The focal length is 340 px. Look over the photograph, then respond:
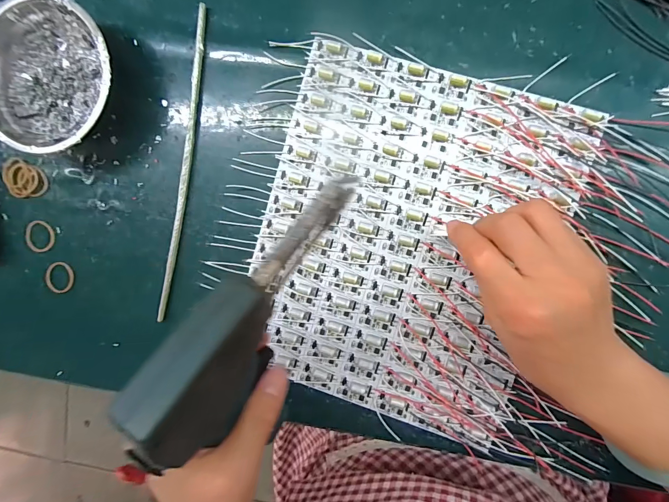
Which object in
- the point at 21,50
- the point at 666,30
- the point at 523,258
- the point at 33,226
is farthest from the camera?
the point at 33,226

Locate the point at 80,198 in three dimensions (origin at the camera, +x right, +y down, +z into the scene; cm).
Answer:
(-24.1, -5.1, 33.5)

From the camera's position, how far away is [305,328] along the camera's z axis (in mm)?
310

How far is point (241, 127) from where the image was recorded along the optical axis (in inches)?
11.80

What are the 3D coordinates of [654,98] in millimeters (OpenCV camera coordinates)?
(244, -116, 243)

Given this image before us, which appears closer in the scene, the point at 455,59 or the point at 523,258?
the point at 523,258

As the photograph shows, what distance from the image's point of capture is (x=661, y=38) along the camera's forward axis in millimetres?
236

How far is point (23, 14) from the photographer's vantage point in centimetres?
28.8

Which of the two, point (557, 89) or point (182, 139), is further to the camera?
point (182, 139)

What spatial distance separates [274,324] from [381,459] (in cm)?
16.8

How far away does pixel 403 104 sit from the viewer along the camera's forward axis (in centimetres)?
27.3

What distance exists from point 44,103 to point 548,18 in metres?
0.442

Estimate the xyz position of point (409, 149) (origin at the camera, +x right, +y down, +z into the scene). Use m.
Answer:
(0.062, -0.084, 0.276)

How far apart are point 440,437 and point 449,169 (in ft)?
0.749

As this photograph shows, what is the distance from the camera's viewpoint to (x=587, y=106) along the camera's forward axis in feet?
0.829

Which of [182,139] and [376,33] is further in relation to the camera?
[182,139]

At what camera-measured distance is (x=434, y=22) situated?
10.35 inches

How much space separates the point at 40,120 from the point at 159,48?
0.424 feet

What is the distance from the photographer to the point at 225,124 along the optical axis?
302 mm

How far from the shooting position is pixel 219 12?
291 millimetres

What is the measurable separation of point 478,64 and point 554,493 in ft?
1.293

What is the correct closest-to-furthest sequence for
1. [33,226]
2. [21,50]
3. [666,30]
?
[666,30] < [21,50] < [33,226]

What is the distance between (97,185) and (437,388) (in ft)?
1.185
